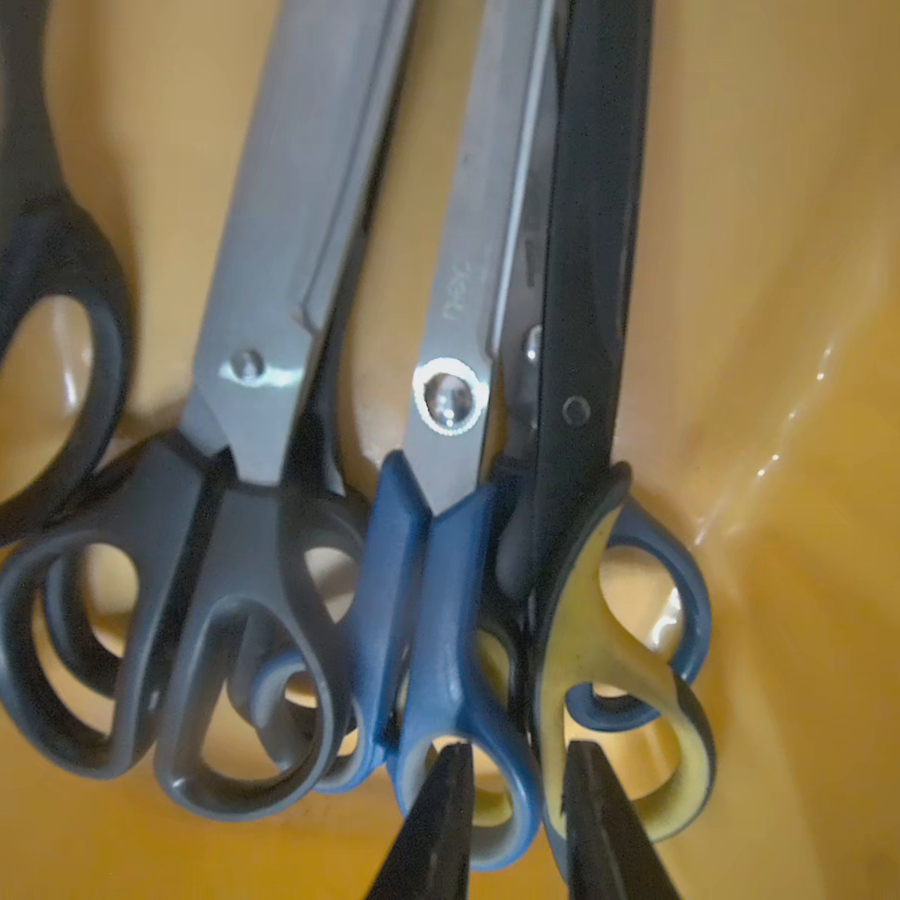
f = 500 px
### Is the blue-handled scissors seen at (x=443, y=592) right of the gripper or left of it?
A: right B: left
B

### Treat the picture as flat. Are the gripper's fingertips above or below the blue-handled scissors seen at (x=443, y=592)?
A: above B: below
B

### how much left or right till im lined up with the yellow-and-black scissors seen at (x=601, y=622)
right 13 millimetres

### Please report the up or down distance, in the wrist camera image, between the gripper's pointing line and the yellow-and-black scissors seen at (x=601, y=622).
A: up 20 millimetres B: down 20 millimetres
A

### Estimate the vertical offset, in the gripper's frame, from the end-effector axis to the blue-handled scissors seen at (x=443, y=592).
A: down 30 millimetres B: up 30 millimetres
B

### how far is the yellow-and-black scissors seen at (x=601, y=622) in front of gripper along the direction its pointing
10 millimetres

